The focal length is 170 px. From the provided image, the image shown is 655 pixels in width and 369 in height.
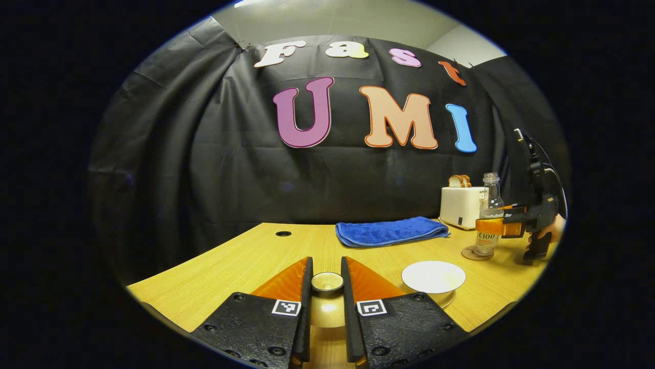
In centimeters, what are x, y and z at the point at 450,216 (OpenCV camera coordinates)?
(46.6, 12.4, 48.2)

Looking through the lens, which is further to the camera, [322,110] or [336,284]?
[322,110]

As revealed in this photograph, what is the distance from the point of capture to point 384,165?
0.601m

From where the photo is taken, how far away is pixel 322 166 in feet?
2.039

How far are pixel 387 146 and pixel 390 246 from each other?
1.375 feet

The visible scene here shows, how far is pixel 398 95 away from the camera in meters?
0.580

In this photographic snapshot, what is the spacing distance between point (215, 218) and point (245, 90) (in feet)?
2.102

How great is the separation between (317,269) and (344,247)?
138 mm

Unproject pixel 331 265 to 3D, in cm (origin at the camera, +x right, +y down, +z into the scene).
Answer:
(1.0, 18.0, 29.9)

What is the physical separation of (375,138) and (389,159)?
105mm

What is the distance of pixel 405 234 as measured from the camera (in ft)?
1.324

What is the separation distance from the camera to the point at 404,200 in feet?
1.967

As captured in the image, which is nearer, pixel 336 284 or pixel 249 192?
pixel 336 284

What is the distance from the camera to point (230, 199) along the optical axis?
0.584 m

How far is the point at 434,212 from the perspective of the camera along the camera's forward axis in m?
0.588

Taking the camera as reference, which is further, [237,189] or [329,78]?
[237,189]

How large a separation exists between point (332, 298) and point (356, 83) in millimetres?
795

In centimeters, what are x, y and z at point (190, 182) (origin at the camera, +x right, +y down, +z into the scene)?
(-53.5, -2.2, 47.8)

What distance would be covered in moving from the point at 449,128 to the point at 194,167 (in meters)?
1.104

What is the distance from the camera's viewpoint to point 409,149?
0.587m

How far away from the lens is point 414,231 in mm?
410
